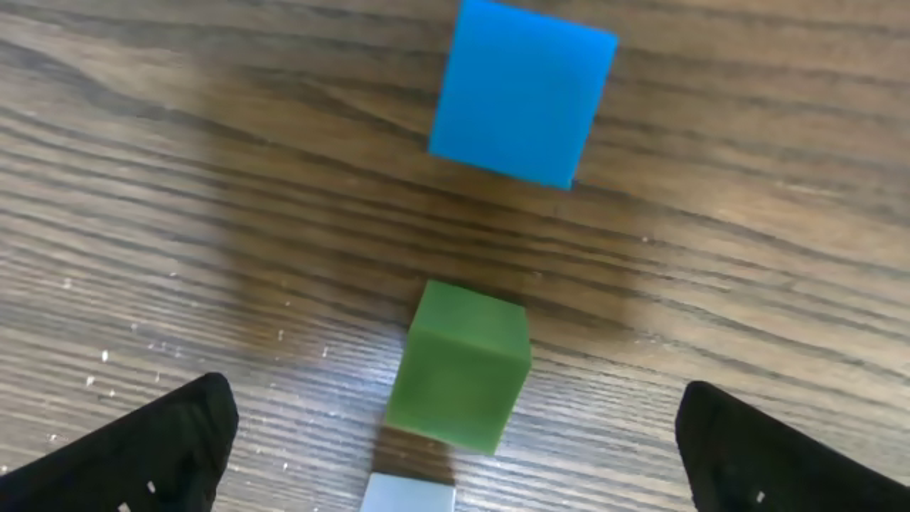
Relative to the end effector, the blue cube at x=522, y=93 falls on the right.
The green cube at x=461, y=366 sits one centimetre from the gripper's fingertips.
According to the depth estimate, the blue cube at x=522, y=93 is eight centimetres from the camera.
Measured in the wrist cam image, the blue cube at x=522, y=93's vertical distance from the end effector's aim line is six centimetres up.
